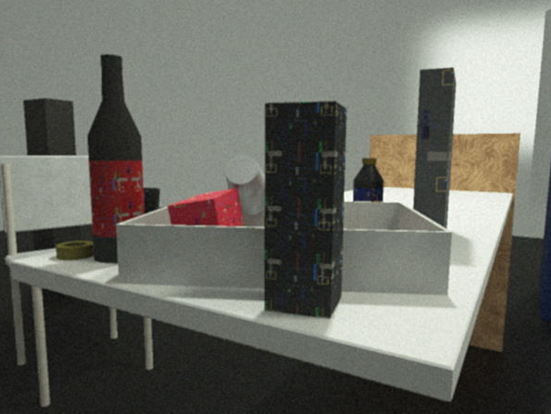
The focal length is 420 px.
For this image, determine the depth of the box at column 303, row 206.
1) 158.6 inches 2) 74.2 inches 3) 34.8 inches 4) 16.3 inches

4)

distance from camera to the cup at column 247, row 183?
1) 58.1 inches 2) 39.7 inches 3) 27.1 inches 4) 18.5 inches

3)

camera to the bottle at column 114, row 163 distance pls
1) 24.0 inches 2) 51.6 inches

1)

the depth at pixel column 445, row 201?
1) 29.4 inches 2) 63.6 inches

1)

